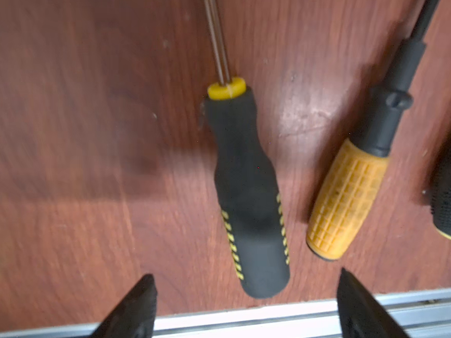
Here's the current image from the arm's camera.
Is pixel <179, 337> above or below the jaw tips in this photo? below
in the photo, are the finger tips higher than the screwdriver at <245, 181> no
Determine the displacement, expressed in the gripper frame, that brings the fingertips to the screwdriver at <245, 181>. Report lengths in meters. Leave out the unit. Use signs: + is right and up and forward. +0.000, +0.031, +0.016
